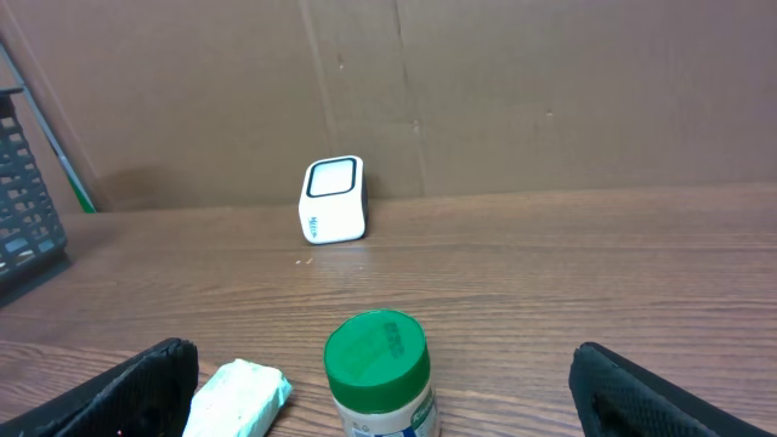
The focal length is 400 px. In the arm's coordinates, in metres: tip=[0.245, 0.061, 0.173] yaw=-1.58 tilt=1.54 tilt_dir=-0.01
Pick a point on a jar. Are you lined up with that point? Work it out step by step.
Jar: at (376, 351)
Spot straight below the gripper: below the picture
Error right in the picture ≈ -0.024 m
Error up in the picture ≈ 0.111 m
Picture right, in the arm's axes = (cos(yaw), sin(yaw)) = (cos(-1.58), sin(-1.58)) = (-0.009, -1.000)
Picture up, in the arm's axes = (-sin(yaw), cos(yaw)) = (1.000, -0.009)
Move = error right × picture right + error up × picture up = -0.024 × (-0.009, -1.000) + 0.111 × (1.000, -0.009) = (0.111, 0.023) m
New position = tip + move = (0.245, 0.061) + (0.111, 0.023) = (0.356, 0.084) m
Length of the move = √(0.111² + 0.023²) = 0.113 m
Lined up (within 0.02 m)? 0.113 ≥ 0.02, so no
